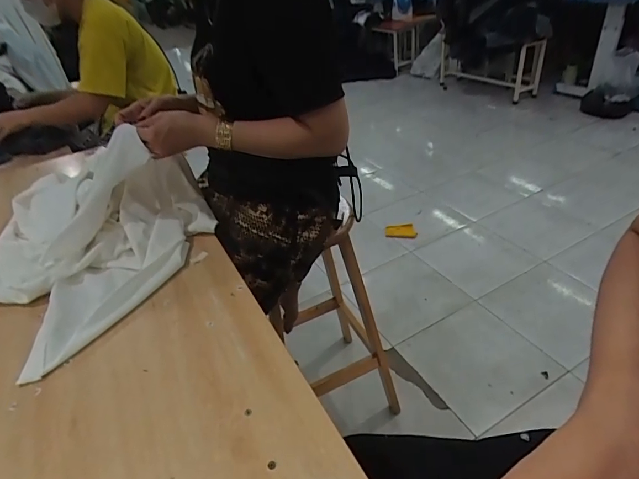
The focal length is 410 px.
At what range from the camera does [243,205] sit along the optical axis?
30.20 inches

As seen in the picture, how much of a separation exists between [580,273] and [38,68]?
259.7 centimetres

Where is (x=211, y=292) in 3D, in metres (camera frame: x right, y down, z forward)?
(-0.158, 0.078, 0.607)

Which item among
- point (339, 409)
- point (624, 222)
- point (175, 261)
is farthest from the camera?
point (624, 222)

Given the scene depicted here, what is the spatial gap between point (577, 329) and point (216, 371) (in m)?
1.343

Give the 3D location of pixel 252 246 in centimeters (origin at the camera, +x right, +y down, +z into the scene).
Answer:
(-12.0, 1.2, 73.4)

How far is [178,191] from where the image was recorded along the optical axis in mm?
789

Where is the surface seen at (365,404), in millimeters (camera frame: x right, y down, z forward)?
(136, 492, 1217)

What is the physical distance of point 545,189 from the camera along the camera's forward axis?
213.6cm

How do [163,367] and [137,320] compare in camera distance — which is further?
[137,320]

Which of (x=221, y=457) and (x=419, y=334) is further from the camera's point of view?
(x=419, y=334)

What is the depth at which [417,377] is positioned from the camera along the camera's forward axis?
4.374 feet

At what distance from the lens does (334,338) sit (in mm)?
1495

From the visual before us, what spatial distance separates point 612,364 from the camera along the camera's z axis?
250mm

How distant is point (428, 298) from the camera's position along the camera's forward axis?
161.0 cm

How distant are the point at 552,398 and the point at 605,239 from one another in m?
0.887

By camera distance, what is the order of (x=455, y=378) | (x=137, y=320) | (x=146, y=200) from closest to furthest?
(x=137, y=320) → (x=146, y=200) → (x=455, y=378)

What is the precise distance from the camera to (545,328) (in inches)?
55.33

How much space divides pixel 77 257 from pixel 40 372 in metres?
0.240

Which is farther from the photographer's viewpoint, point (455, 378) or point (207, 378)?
point (455, 378)

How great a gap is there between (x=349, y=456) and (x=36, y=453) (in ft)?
1.078

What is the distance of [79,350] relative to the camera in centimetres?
55.0

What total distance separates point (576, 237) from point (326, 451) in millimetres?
1795
